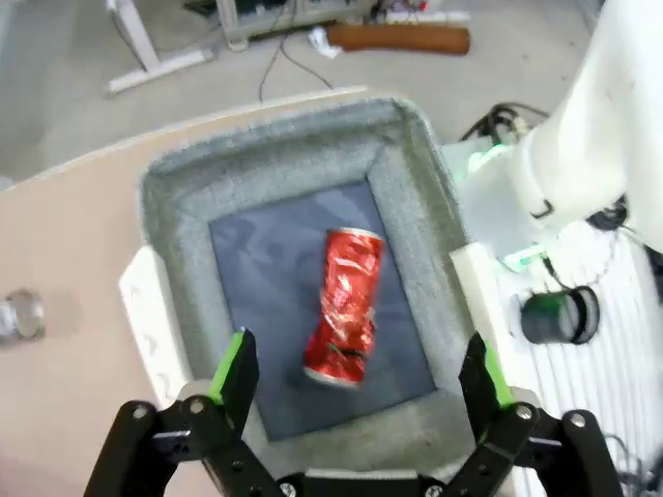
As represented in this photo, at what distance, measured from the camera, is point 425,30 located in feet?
4.292

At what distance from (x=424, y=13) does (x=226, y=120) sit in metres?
1.434

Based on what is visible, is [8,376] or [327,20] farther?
[327,20]

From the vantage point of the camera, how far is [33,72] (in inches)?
49.37

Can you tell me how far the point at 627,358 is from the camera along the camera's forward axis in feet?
1.542

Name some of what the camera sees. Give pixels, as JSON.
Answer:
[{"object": "basket", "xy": [404, 176]}]

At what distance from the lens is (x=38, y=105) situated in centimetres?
121.4

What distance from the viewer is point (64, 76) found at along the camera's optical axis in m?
1.272

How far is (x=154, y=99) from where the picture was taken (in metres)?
1.299

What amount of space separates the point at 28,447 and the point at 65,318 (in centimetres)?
15.0

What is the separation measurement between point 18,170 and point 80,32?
0.802 meters

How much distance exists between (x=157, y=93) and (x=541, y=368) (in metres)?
1.519

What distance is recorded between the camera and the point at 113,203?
35.8 cm

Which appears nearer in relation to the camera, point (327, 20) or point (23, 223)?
point (23, 223)

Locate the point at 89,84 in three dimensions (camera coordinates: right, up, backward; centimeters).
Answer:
(-100.4, 74.0, -127.8)

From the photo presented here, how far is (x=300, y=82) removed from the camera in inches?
52.35

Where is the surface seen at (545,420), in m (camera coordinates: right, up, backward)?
(0.067, -0.050, -0.092)

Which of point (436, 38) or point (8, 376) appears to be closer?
point (8, 376)
